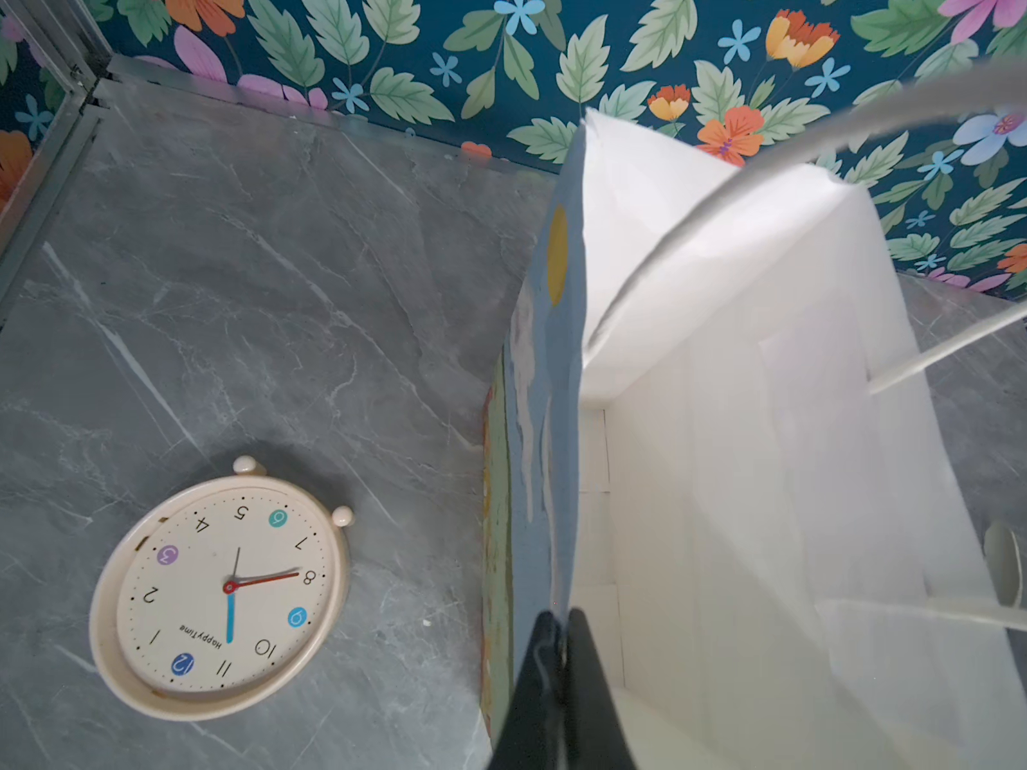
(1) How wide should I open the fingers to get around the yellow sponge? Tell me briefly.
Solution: I can't answer that: there isn't a yellow sponge in the photo.
